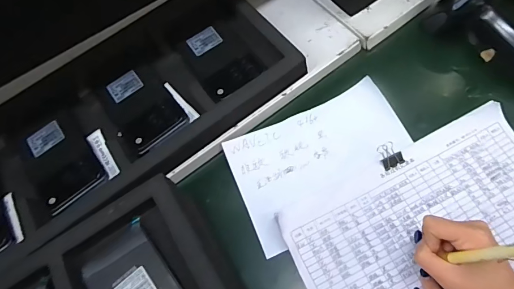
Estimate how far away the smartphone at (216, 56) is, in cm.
45.5
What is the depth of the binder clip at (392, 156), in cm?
40.5
